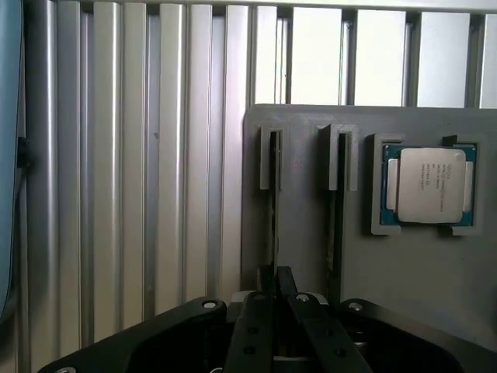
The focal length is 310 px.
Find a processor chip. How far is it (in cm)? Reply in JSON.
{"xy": [432, 172], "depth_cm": 16.9}
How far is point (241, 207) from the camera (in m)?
0.189
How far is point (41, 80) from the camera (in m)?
0.185
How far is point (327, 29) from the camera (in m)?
0.186
